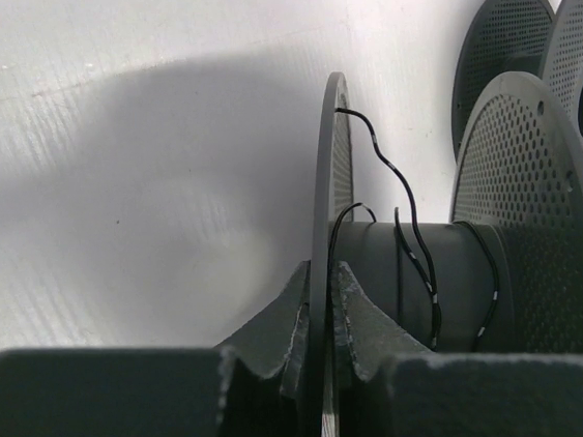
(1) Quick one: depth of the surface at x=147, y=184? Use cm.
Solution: 20.8 centimeters
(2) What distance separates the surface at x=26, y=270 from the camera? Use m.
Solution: 0.186 meters
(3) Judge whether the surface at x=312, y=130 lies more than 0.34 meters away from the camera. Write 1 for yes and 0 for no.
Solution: 0
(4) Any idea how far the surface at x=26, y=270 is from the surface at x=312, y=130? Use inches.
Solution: 6.0 inches
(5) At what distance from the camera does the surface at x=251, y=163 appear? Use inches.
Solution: 9.4 inches
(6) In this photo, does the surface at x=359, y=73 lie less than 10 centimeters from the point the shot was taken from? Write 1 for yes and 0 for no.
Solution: 0
